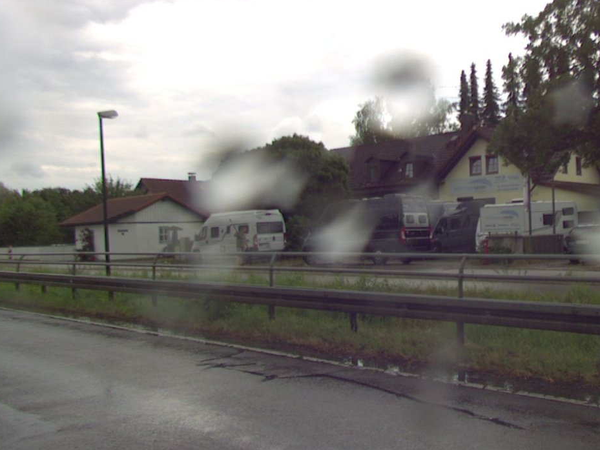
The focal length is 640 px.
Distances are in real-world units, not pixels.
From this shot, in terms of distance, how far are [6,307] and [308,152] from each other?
2223 cm

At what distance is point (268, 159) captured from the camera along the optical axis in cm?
3622

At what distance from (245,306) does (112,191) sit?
46951 mm

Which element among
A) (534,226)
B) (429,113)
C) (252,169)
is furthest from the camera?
(429,113)

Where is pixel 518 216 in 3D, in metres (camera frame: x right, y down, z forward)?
(8.65, -0.32, 24.72)

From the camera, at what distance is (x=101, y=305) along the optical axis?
14985 millimetres

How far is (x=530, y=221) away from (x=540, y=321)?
75.2ft

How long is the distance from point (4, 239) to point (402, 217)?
4111 cm

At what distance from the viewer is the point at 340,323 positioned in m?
10.9

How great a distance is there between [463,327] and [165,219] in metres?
43.0

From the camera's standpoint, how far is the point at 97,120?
814 inches

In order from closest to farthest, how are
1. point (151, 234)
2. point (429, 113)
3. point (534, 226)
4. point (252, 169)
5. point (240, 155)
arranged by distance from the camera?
point (534, 226)
point (252, 169)
point (240, 155)
point (151, 234)
point (429, 113)

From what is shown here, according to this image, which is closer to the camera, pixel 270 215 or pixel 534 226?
pixel 534 226

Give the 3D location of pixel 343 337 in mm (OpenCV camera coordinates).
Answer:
(658, 1598, 9419)

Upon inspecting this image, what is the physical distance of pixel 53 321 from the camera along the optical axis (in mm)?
13638

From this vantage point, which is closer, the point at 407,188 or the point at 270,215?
the point at 270,215

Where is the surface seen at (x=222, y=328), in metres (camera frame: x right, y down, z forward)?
(-1.26, 1.69, 10.98)

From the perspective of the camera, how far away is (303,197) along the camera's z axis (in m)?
36.3

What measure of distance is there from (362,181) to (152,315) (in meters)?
33.7

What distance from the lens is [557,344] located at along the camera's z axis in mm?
8061

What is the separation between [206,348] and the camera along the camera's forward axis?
11.8 metres

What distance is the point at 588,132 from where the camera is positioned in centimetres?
2025

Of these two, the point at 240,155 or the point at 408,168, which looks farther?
the point at 408,168
